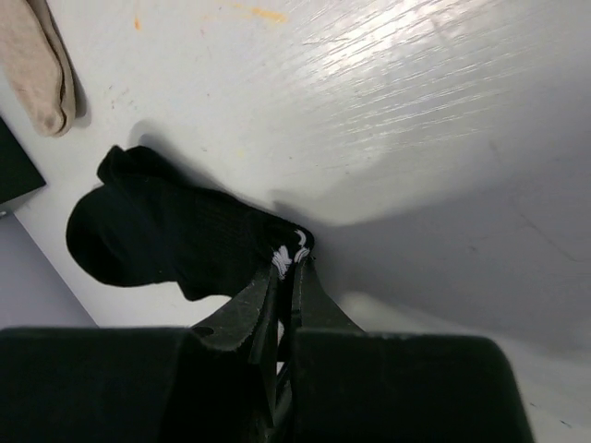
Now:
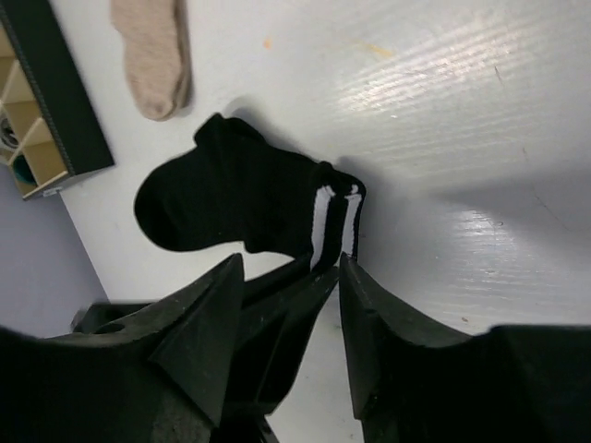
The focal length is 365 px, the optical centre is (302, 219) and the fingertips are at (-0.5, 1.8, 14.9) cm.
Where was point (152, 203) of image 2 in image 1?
[86, 237]
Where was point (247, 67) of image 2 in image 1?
[126, 59]
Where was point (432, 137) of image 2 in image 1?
[361, 134]
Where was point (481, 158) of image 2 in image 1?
[432, 160]
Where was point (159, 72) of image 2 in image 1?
[39, 76]
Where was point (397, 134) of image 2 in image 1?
[315, 132]
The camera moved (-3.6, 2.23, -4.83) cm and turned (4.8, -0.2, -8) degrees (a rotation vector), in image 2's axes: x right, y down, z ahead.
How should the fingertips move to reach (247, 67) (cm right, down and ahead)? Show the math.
Same point in image 1: (126, 59)
Lens distortion: small
Without the rotation = (126, 59) rotated by (-4.8, 0.2, 8) degrees = (155, 73)
Shift in x = 155 − 247 = -92 px
Pixels from centre = 155 − 302 = -147 px
Depth = (focal length × move right − pixels from centre × move ahead) ÷ shift = (365 × (-3.6) − (-147) × (-4.83)) ÷ (-92) = (-1314 − 710.01) ÷ (-92) = -2024.01 ÷ (-92) = 22.0 cm
Right of the camera = (x − centre x) × depth ÷ focal length = (247 − 302) × 22.0 ÷ 365 = -3.3 cm
Down from the camera = (y − centre y) × depth ÷ focal length = (67 − 219) × 22.0 ÷ 365 = -9.2 cm
Offset = (right, down, depth) − fingertips = (-3.3, -9.2, 22.0) − (-0.5, 1.8, 14.9) = (-2.8, -11.0, 7.1) cm
Would closing now pinch that exact spot? no
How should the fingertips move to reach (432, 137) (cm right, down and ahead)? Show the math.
Same point in image 1: (361, 134)
Lens distortion: small
Without the rotation = (361, 134) rotated by (-4.8, 0.2, 8) degrees = (370, 174)
Shift in x = 370 − 432 = -62 px
Pixels from centre = 370 − 302 = 68 px
Depth = (focal length × move right − pixels from centre × move ahead) ÷ shift = (365 × (-3.6) − 68 × (-4.83)) ÷ (-62) = (-1314 − (-328.44)) ÷ (-62) = -985.56 ÷ (-62) = 15.9 cm
Right of the camera = (x − centre x) × depth ÷ focal length = (432 − 302) × 15.9 ÷ 365 = 5.7 cm
Down from the camera = (y − centre y) × depth ÷ focal length = (137 − 219) × 15.9 ÷ 365 = -3.6 cm
Offset = (right, down, depth) − fingertips = (5.7, -3.6, 15.9) − (-0.5, 1.8, 14.9) = (6.2, -5.4, 1.0) cm
Would closing now pinch that exact spot? no
